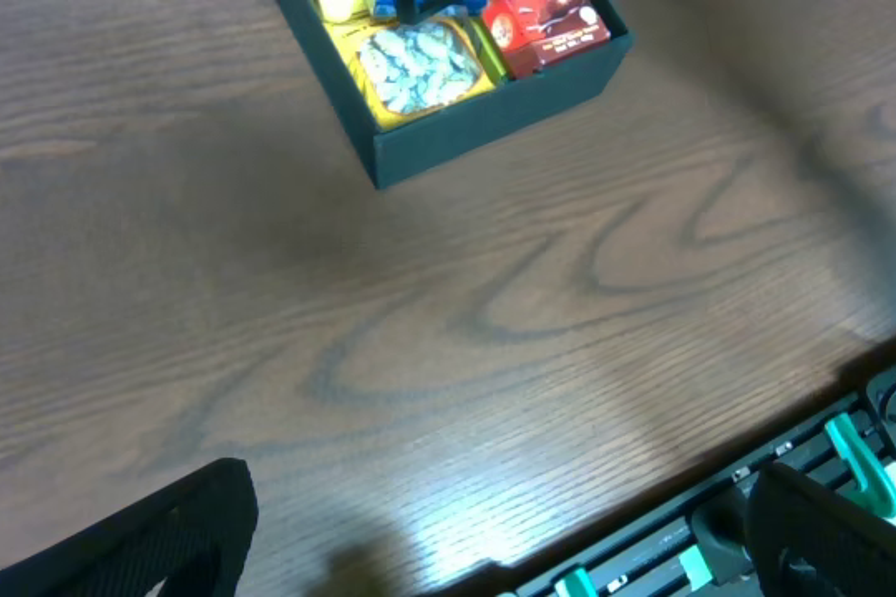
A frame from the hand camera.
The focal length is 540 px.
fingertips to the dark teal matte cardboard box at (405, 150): 30.4 centimetres
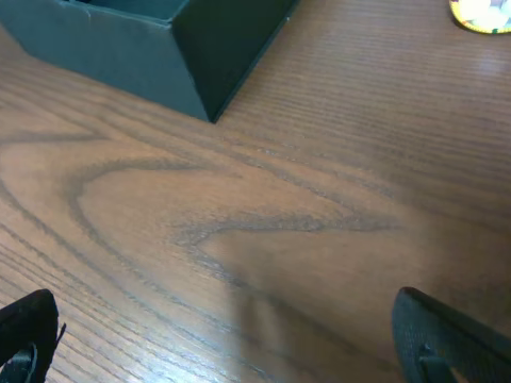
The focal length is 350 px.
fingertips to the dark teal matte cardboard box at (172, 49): 14.1 centimetres
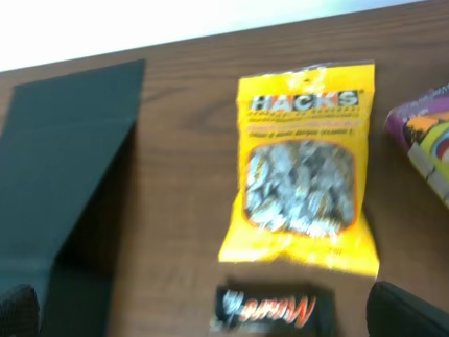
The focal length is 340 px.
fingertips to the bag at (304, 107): 22.7 centimetres
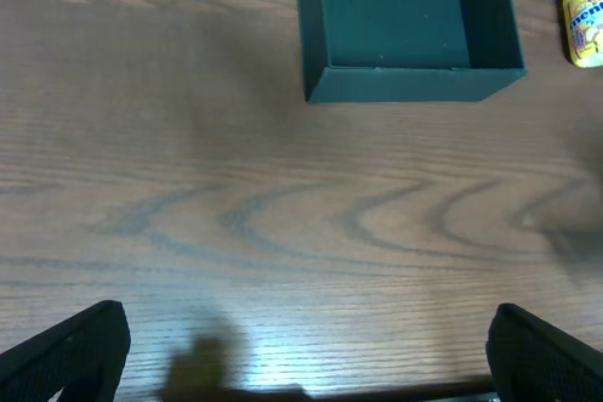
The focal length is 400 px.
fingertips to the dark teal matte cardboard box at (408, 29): 42.3 centimetres
